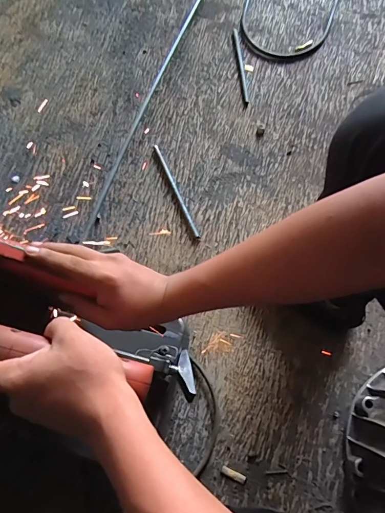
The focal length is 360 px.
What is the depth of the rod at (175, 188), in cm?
80.2
